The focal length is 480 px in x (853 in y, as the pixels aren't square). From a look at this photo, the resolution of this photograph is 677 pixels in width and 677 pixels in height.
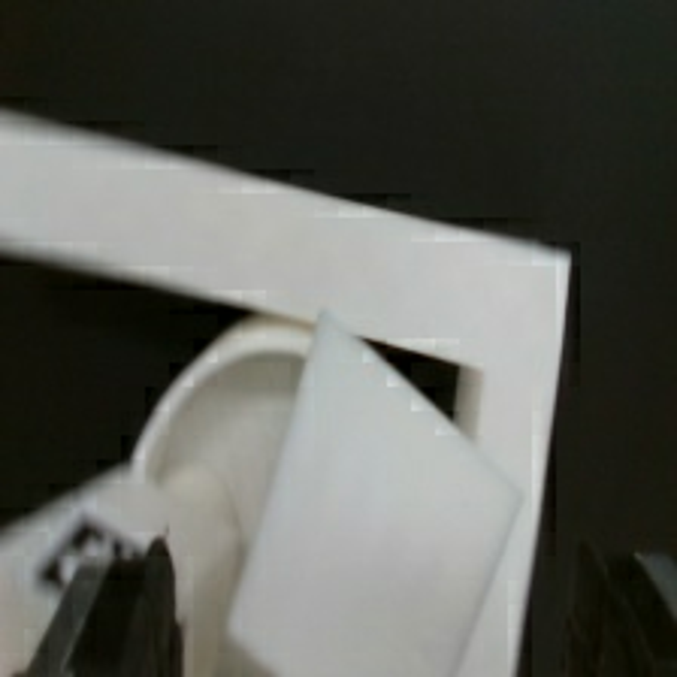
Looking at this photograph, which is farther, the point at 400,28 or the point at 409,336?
the point at 400,28

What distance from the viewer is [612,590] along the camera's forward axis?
0.239 ft

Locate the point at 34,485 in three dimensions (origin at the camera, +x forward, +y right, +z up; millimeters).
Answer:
(174, -112, -31)

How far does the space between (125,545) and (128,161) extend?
57mm

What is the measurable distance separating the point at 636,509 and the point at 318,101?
134 millimetres

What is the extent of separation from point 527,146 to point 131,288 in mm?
135

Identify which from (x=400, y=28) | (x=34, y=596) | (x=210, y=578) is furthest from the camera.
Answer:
(x=400, y=28)

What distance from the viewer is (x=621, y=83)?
5.98 inches

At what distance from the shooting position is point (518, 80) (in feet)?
0.502

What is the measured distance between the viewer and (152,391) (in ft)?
0.554

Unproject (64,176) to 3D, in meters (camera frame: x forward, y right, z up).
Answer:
(0.130, -0.075, 0.024)

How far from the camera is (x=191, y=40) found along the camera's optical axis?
155 mm

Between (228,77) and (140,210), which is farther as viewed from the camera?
(228,77)

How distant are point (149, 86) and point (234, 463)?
7.5cm

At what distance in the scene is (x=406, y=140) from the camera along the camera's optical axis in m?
0.156

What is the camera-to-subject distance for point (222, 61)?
0.511 feet

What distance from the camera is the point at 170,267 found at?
131mm

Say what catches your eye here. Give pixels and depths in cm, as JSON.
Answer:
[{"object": "white rail", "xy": [273, 228], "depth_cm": 12.9}, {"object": "round white seat", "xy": [213, 424], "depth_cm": 15.7}]
